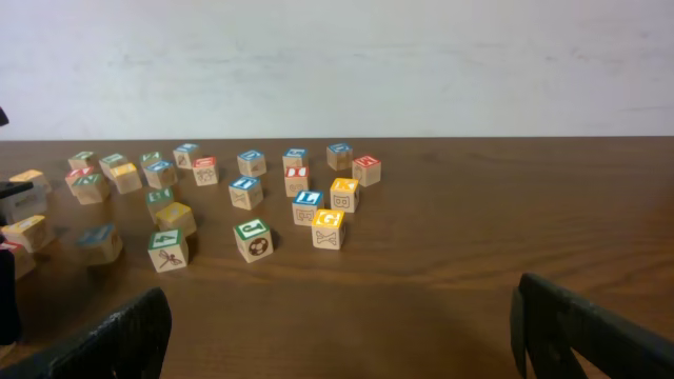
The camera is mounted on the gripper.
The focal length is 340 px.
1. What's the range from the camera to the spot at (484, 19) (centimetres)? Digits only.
51
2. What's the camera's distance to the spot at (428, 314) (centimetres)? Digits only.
29
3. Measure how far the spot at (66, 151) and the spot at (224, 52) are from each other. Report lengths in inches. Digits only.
14
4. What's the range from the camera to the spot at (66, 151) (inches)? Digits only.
25
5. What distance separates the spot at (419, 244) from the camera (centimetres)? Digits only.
36
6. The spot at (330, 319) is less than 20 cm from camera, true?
No
